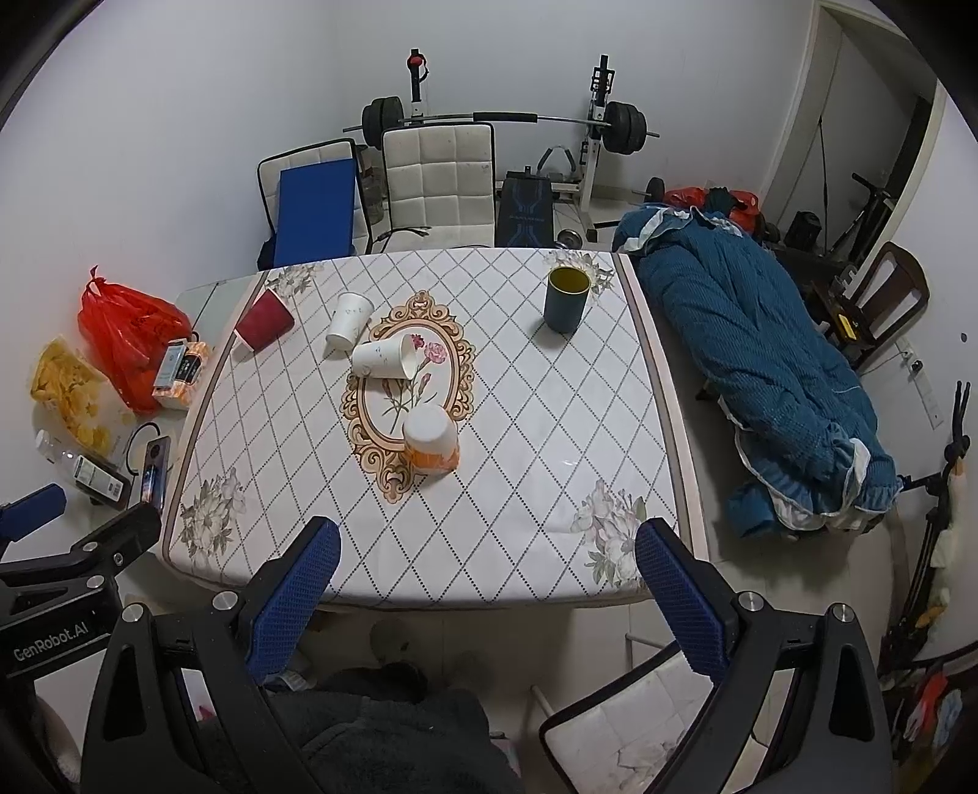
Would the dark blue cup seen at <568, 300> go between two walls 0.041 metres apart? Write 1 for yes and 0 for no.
0
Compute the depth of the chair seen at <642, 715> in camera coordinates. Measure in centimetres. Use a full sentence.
The z-distance from the camera to the chair seen at <642, 715> is 52.5 centimetres.
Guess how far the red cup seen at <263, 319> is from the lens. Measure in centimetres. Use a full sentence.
The red cup seen at <263, 319> sits 60.2 centimetres from the camera.
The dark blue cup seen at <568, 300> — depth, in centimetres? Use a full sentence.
In camera coordinates, the dark blue cup seen at <568, 300> has a depth of 56.8 centimetres.
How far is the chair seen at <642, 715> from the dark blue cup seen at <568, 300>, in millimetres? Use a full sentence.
The vector from the chair seen at <642, 715> to the dark blue cup seen at <568, 300> has a length of 805 millimetres.
